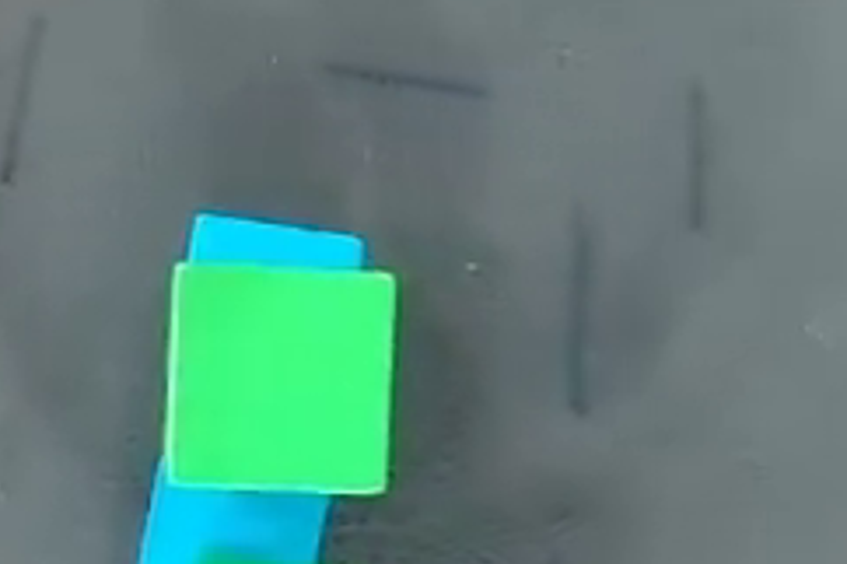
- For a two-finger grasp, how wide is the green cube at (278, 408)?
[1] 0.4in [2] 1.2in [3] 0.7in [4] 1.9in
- [2]
